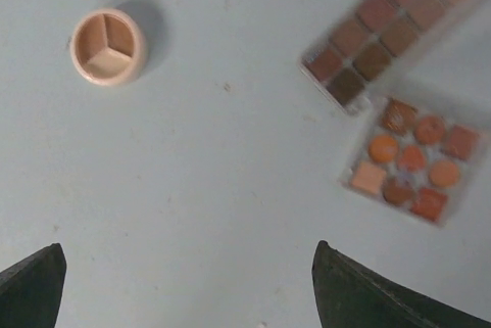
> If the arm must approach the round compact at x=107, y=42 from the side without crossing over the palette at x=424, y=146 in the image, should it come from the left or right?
left
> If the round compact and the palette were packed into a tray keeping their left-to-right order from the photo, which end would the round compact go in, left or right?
left
